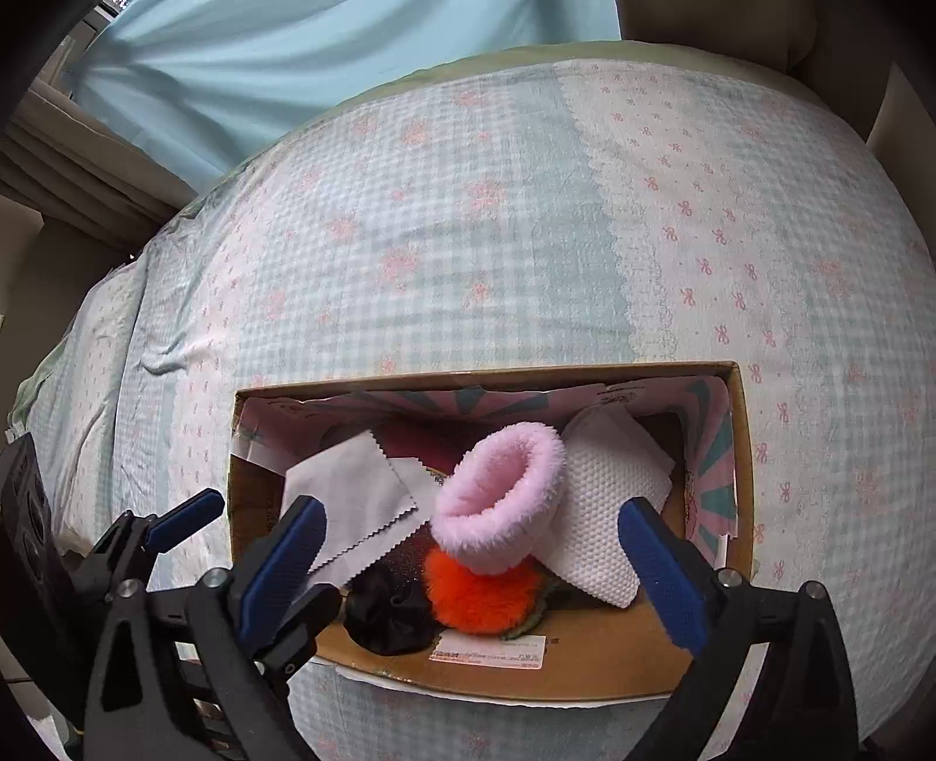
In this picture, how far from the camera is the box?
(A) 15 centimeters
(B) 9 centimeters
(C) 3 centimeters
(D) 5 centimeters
A
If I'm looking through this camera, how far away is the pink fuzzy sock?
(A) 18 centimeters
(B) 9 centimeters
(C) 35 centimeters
A
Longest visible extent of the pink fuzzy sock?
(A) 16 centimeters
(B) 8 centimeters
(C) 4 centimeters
B
